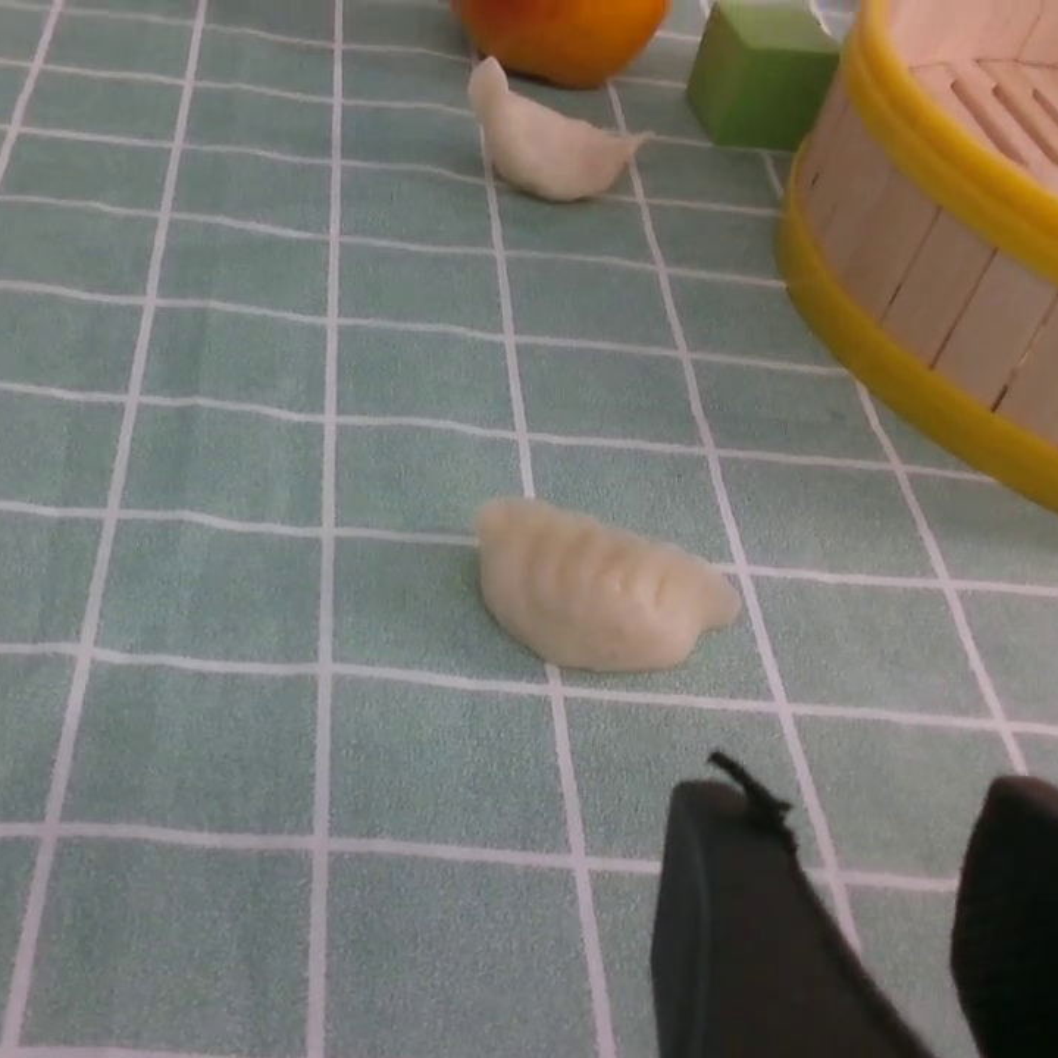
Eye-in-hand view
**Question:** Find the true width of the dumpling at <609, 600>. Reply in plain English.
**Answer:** The span of the dumpling at <609, 600> from edge to edge is 3 cm.

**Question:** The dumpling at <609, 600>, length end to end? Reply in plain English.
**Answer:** From one end to the other, the dumpling at <609, 600> is roughly 5 cm.

